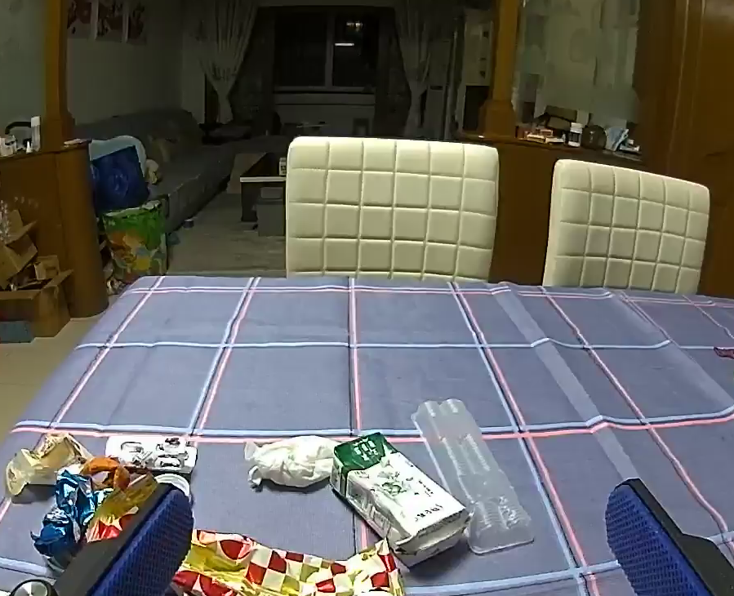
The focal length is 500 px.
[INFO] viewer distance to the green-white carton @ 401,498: 1 ft
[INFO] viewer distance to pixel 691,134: 6 ft
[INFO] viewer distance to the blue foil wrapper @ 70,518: 1 ft
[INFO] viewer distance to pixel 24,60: 7 ft
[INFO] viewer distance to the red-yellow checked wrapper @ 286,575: 1 ft
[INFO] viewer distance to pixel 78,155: 7 ft
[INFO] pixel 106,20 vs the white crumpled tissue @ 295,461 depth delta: 10 ft
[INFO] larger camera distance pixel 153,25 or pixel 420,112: Pixel 420,112
